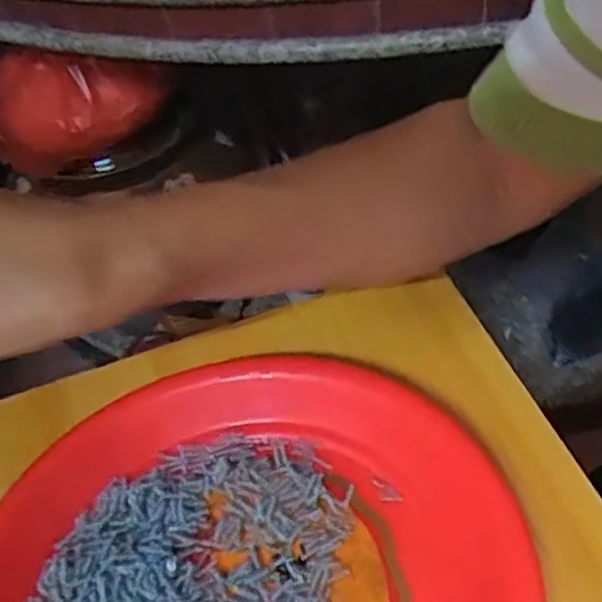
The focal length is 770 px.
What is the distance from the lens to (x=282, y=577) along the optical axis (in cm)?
32.3

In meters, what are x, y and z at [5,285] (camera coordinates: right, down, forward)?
(-0.082, -0.005, 0.216)

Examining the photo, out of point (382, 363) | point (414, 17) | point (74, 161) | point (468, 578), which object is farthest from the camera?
point (74, 161)

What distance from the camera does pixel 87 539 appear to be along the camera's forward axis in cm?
34.6

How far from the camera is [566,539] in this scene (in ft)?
1.226

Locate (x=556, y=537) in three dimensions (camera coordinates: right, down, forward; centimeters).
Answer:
(12.6, 11.6, 37.6)

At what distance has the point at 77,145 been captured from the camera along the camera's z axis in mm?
810

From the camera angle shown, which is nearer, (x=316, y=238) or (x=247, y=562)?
(x=316, y=238)

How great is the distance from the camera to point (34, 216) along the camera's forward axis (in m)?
0.226

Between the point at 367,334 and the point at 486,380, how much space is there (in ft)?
0.222

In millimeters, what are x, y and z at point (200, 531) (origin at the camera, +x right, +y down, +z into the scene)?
(-44, 102, 344)

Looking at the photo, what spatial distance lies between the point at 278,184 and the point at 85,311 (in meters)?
0.093

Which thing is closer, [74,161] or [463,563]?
[463,563]

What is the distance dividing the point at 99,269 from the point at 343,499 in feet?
0.561

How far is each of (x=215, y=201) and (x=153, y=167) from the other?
0.651 m

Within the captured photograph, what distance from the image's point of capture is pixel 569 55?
0.296m

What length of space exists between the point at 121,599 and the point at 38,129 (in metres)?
0.603

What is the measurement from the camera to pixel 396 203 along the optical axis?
12.47 inches

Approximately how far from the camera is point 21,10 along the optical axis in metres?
0.614

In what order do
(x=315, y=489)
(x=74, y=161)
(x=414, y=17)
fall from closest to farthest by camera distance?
(x=315, y=489)
(x=414, y=17)
(x=74, y=161)

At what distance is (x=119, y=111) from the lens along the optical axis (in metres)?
0.790

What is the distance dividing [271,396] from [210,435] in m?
0.035

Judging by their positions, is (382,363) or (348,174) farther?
(382,363)
